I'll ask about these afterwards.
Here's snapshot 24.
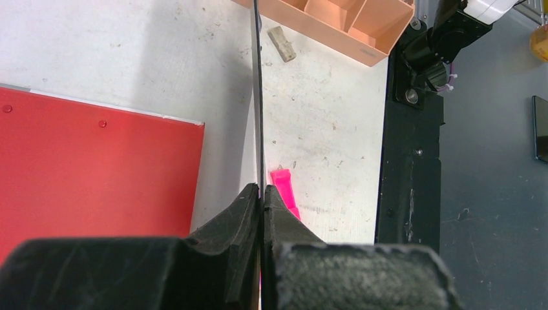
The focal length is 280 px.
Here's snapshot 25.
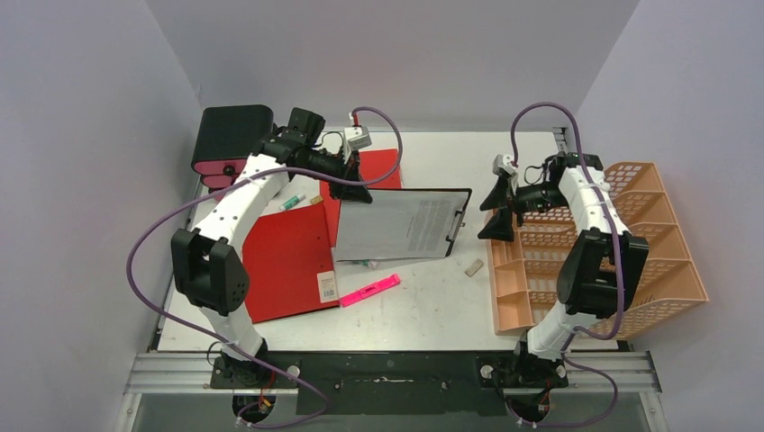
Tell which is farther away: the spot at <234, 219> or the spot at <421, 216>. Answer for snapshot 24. the spot at <421, 216>
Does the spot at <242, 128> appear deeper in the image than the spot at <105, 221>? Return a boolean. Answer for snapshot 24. true
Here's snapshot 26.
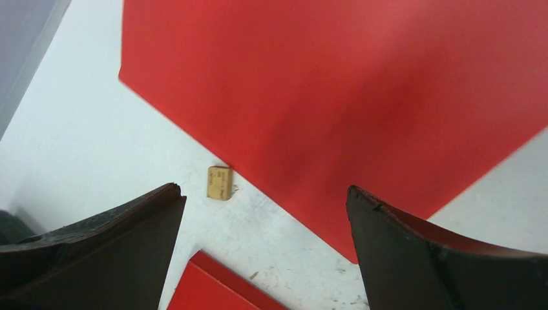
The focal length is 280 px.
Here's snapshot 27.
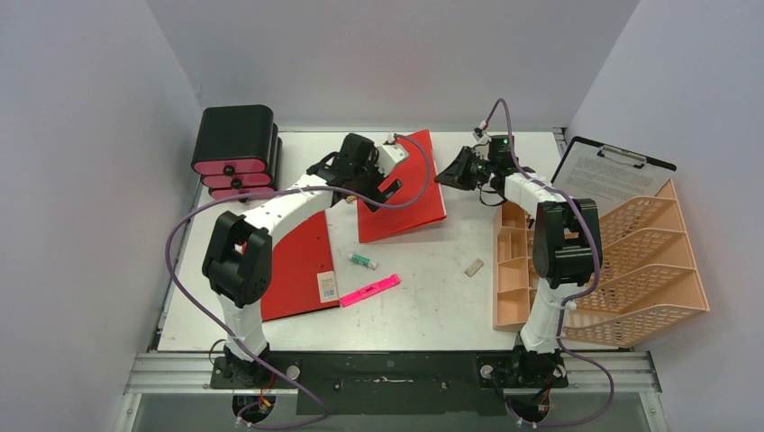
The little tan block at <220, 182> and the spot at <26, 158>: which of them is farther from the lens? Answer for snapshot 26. the spot at <26, 158>
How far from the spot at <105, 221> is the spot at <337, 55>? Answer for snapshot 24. 425 mm
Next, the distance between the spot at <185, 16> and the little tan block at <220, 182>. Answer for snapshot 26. 160 mm
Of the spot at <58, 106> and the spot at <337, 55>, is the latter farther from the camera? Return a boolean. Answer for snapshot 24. true
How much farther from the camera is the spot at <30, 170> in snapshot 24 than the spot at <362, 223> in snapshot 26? 169 mm
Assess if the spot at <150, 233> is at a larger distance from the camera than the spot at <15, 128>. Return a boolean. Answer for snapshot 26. false
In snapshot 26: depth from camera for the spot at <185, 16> 261 mm
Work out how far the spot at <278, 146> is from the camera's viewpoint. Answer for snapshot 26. 257 mm
